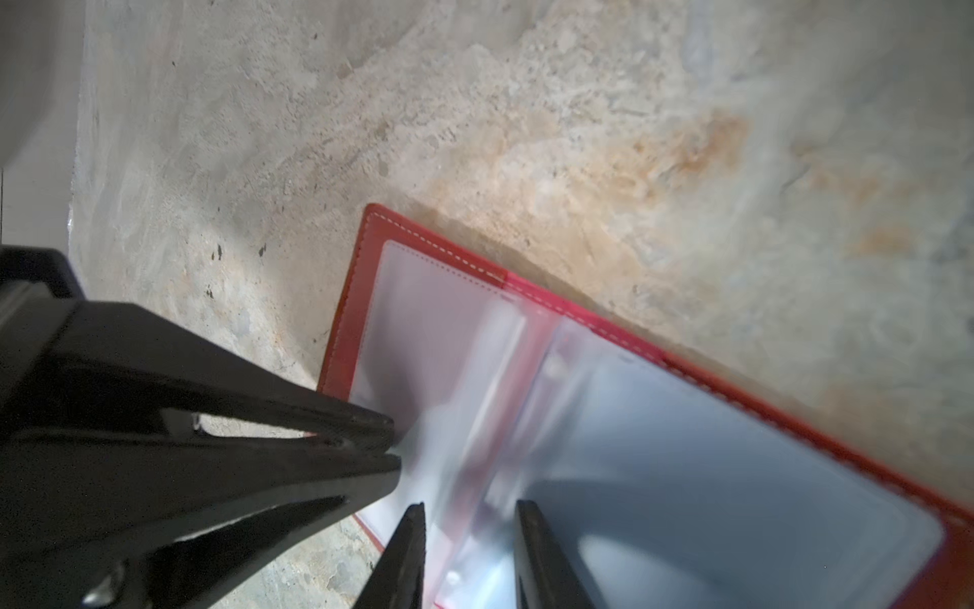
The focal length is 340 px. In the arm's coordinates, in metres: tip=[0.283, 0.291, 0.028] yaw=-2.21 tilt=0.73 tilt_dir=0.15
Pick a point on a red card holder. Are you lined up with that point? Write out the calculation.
Red card holder: pixel (553, 371)
Going straight down, the gripper lands at: (489, 504)
Error right in the image ≈ 0.021 m
Error up in the image ≈ 0.039 m
Image right, in the arm's axes = (cos(yaw), sin(yaw)) = (cos(-2.21), sin(-2.21)) = (-0.597, -0.803)
Image up, in the arm's axes = (-sin(yaw), cos(yaw)) = (0.803, -0.597)
Move = error right * image right + error up * image up = 0.021 * (-0.597, -0.803) + 0.039 * (0.803, -0.597) = (0.019, -0.040) m
New position = tip + move = (0.283, 0.291) + (0.019, -0.040) = (0.302, 0.251) m
Length of the move = sqrt(0.019^2 + (-0.040)^2) = 0.044 m
Lined up (within 0.02 m)? 0.044 >= 0.02, so no
